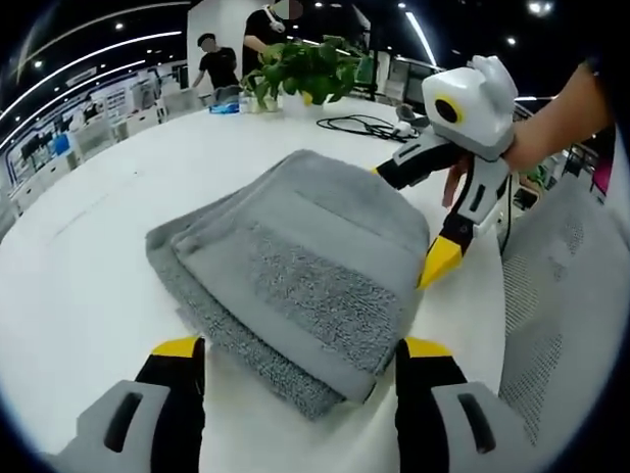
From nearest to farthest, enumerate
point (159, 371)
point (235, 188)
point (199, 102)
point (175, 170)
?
point (159, 371)
point (235, 188)
point (175, 170)
point (199, 102)

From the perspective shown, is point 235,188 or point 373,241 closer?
point 373,241

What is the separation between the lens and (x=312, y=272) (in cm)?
12.1

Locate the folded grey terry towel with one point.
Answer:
(306, 270)

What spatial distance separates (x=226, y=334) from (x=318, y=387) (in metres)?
0.057

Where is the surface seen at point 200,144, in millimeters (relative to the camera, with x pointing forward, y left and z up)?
(406, 255, 208)

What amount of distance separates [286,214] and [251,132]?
41.9 centimetres

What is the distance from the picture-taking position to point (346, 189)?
175 millimetres

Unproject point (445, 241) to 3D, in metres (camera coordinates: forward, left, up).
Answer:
(0.135, -0.094, -0.003)

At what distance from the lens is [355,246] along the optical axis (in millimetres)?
137

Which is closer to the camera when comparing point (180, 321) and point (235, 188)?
point (180, 321)

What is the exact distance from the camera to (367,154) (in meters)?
0.392

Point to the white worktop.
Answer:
(82, 290)

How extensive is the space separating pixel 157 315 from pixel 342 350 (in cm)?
13.3

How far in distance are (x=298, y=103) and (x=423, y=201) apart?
20.79 inches

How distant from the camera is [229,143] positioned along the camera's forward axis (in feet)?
1.321

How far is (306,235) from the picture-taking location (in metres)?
0.140

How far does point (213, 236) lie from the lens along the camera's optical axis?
5.46 inches

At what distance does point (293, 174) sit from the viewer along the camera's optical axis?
7.10 inches
